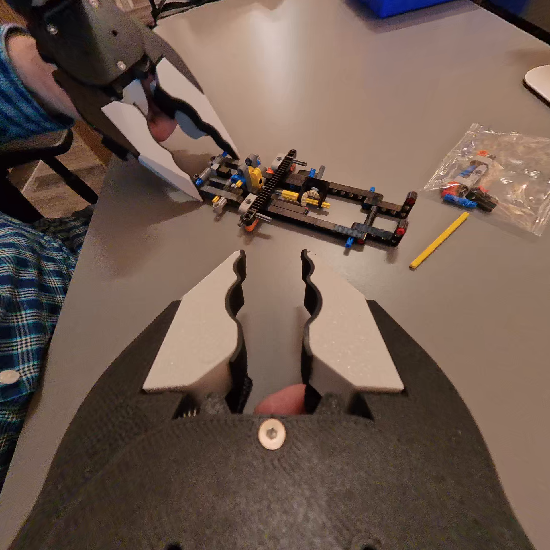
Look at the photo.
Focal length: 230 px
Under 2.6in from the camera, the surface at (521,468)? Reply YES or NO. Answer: NO
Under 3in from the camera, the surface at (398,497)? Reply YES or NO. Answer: YES
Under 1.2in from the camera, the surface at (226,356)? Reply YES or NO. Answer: NO
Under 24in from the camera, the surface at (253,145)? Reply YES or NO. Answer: YES
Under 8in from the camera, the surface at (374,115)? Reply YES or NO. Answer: NO
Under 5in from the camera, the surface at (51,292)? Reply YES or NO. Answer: NO
